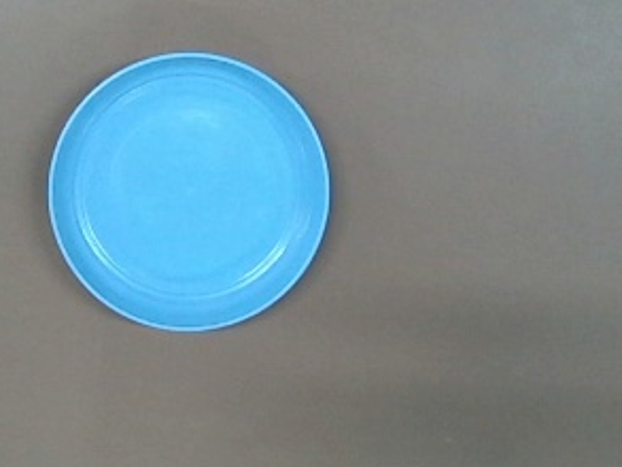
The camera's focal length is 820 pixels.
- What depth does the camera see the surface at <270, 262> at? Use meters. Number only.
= 0.604
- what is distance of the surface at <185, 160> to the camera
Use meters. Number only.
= 0.589
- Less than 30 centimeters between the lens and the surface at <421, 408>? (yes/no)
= no
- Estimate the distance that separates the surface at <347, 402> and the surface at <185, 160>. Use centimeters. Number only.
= 22.3
